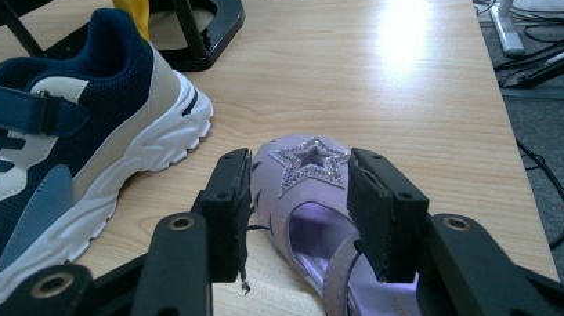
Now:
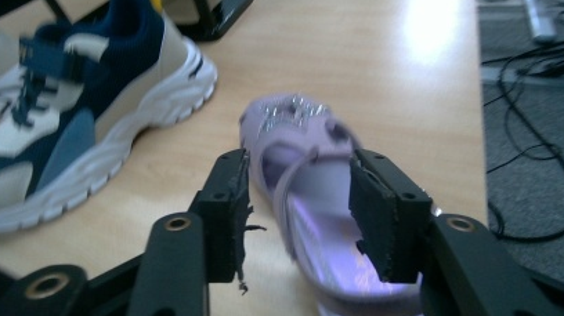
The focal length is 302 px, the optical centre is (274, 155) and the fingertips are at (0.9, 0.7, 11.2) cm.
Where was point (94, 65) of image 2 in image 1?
[71, 110]
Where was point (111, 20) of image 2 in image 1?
[90, 52]
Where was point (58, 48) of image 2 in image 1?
[25, 91]
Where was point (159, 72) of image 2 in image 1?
[149, 111]
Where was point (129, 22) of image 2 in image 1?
[112, 55]
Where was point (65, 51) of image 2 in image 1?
[34, 93]
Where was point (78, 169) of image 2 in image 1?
[51, 236]
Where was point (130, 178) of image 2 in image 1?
[117, 241]
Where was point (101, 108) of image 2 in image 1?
[80, 161]
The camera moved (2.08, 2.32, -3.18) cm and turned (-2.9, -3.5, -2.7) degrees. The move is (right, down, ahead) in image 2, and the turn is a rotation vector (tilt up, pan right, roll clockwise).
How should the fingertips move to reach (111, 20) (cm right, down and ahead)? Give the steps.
Match in image 1: (90, 52)
Lens distortion: small, but the shift is too small to rely on once the turn is undone
Depth ≈ 25.1 cm
Right of the camera ≈ -13.7 cm
Down from the camera ≈ -11.4 cm
Offset = (right, down, depth) − fingertips = (-13.7, -11.4, 25.1) − (0.9, 0.7, 11.2) = (-14.6, -12.1, 13.9) cm
Is that point where the fingertips would close? no
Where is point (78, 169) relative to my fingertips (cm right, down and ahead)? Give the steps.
Match in image 1: (51, 236)
Lens distortion: small
Without the rotation = (51, 236) rotated by (2.9, 3.5, 2.7) degrees = (78, 207)
Parallax in y = 207 − 169 = 38 px
Pixels from centre = 207 − 155 = 52 px
Depth = (focal length × move down − pixels from centre × move ahead) ÷ parallax = (302 × 2.32 − 52 × (-3.18)) ÷ 38 = (700.64 − (-165.36)) ÷ 38 = 866 ÷ 38 = 22.8 cm
Right of the camera ≈ -15.0 cm
Down from the camera ≈ 1.1 cm
Offset = (right, down, depth) − fingertips = (-15.0, 1.1, 22.8) − (0.9, 0.7, 11.2) = (-15.9, 0.4, 11.6) cm
Is that point where the fingertips would close? no
